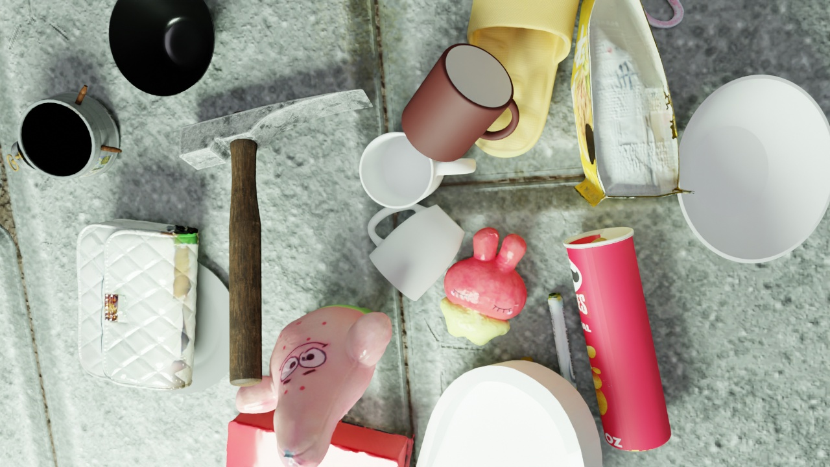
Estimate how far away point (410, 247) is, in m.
0.613
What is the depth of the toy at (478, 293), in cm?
64.5
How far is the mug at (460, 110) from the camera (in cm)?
55.1
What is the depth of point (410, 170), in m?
0.577
